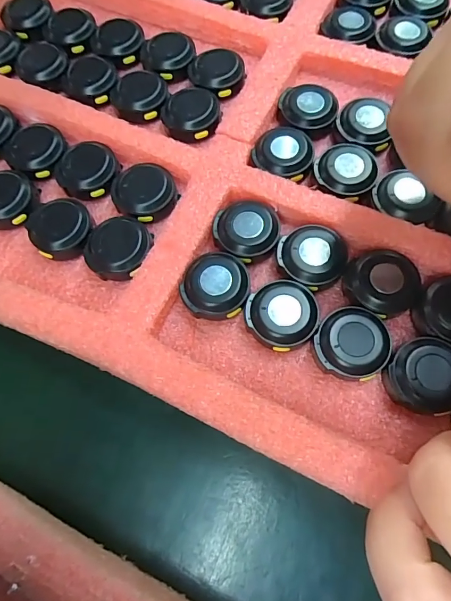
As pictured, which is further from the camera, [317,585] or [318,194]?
[318,194]

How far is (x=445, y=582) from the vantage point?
9.2cm

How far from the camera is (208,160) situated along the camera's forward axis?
199 mm

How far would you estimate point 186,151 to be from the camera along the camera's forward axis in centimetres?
20.1

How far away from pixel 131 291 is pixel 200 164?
0.073m

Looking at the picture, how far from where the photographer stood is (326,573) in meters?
0.160

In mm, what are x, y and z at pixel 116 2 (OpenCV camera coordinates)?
(-66, -182, 247)

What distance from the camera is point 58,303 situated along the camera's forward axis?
0.171 meters

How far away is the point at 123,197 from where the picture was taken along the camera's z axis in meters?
0.192

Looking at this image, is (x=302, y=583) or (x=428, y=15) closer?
(x=302, y=583)

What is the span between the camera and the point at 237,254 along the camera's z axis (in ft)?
0.602

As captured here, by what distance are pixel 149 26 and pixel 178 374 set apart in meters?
0.219

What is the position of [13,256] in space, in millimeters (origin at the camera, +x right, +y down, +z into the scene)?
(-103, -22, 197)

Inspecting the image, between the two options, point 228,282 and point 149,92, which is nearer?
point 228,282

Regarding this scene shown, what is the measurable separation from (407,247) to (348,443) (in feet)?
0.291

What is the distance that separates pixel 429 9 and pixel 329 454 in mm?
247

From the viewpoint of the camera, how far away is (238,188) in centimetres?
19.2

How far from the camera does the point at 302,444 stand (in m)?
0.145

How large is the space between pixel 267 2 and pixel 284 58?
0.145ft

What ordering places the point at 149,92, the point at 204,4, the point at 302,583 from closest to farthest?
the point at 302,583 < the point at 149,92 < the point at 204,4

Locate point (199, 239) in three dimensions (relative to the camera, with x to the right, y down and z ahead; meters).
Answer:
(-0.012, -0.028, 0.184)

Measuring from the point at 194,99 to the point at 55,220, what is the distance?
97 mm

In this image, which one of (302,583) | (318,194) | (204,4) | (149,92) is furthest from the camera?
(204,4)
